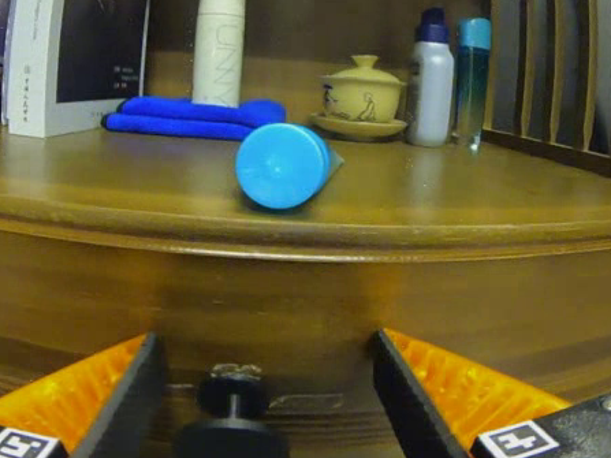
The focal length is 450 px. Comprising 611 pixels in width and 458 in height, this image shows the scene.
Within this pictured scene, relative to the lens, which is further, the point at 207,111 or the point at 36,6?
the point at 207,111

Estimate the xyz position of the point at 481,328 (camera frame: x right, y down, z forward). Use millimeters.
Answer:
(68, 46, 160)

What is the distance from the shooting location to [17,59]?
239 millimetres

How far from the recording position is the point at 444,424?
0.317ft

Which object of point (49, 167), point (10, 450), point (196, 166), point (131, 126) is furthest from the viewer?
point (131, 126)

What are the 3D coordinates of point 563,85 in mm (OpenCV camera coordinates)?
(238, -134, 336)

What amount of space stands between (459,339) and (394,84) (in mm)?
273

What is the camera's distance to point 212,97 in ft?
1.183

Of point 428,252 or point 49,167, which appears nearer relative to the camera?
point 428,252

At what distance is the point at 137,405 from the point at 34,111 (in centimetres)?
24.4

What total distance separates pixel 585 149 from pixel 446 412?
30.7 centimetres

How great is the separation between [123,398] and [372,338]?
0.283ft

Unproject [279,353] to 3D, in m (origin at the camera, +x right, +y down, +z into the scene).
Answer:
(-0.008, 0.051, 0.153)

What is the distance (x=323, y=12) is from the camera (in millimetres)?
442

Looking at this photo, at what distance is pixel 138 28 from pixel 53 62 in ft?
0.470

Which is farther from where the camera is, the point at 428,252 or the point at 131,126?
the point at 131,126

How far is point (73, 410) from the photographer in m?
0.099

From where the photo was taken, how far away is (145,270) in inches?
5.41

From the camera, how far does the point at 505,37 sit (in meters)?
0.423

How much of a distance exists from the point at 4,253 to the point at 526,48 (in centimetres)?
45.8

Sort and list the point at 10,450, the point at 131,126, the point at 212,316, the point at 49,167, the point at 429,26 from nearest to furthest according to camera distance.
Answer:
1. the point at 10,450
2. the point at 212,316
3. the point at 49,167
4. the point at 131,126
5. the point at 429,26

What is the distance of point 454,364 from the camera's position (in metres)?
0.130

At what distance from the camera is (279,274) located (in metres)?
0.142
